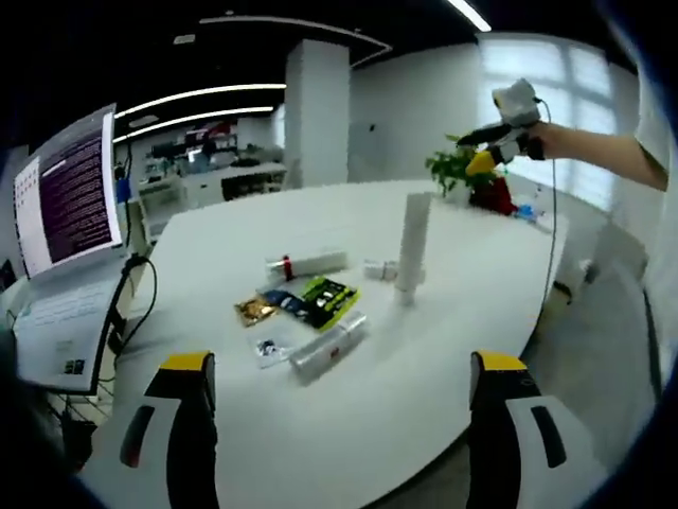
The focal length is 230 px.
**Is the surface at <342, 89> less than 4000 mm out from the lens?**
yes

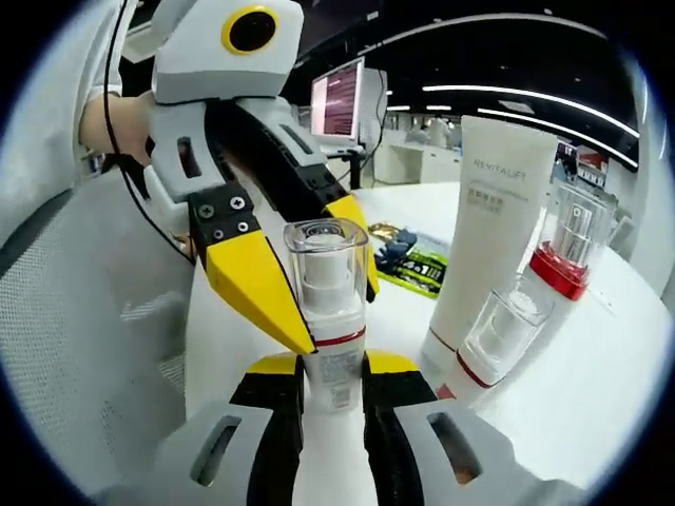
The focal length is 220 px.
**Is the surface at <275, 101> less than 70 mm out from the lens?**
no

